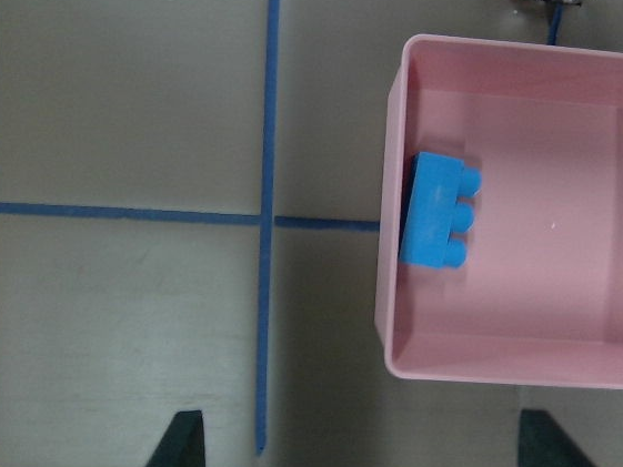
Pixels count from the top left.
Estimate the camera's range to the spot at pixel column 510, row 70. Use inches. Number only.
15.9
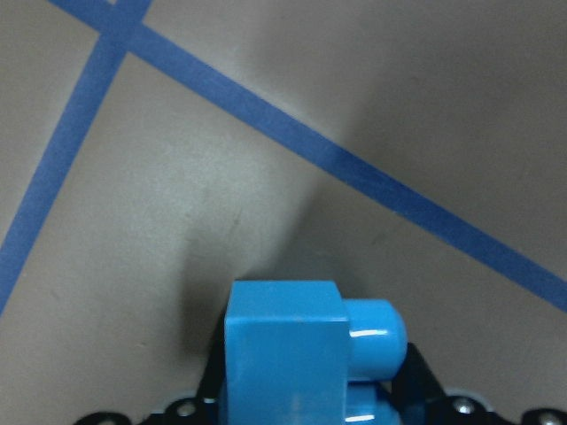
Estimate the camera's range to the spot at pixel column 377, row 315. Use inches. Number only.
5.3
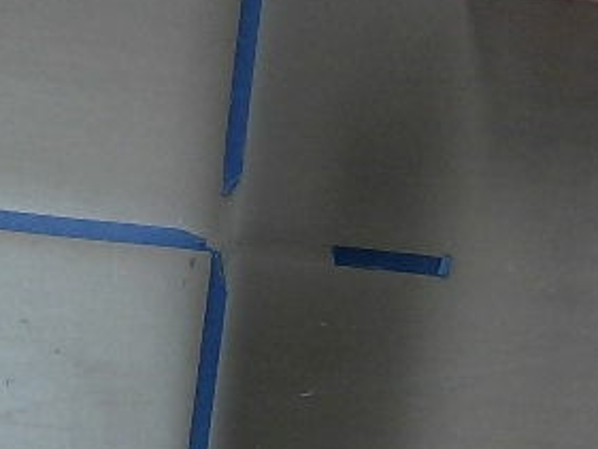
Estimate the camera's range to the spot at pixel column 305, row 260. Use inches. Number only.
19.9
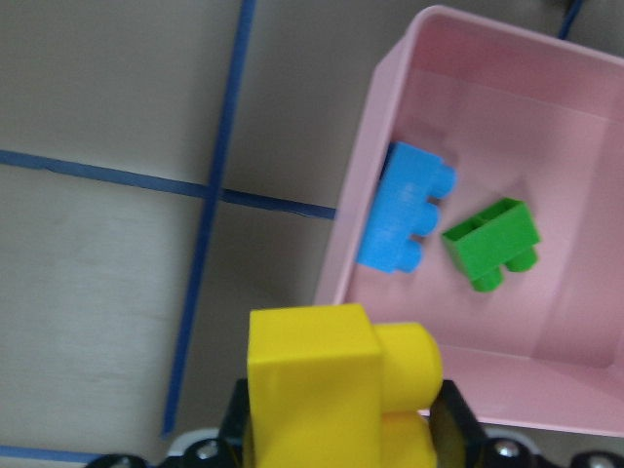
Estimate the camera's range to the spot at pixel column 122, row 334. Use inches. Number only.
14.4
